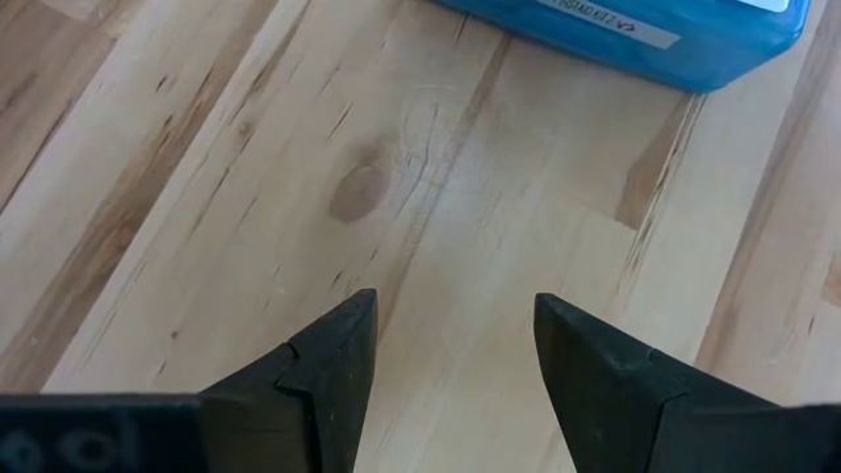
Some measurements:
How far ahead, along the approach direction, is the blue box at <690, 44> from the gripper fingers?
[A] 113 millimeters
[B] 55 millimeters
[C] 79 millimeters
[C] 79 millimeters
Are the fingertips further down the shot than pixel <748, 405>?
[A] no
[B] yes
[A] no
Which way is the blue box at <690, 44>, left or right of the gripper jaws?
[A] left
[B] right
[B] right
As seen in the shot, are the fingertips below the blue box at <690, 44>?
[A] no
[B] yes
[B] yes
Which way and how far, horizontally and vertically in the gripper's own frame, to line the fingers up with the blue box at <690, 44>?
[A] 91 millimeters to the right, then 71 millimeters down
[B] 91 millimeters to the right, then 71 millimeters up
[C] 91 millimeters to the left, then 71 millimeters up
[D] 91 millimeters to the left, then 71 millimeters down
[B] 91 millimeters to the right, then 71 millimeters up
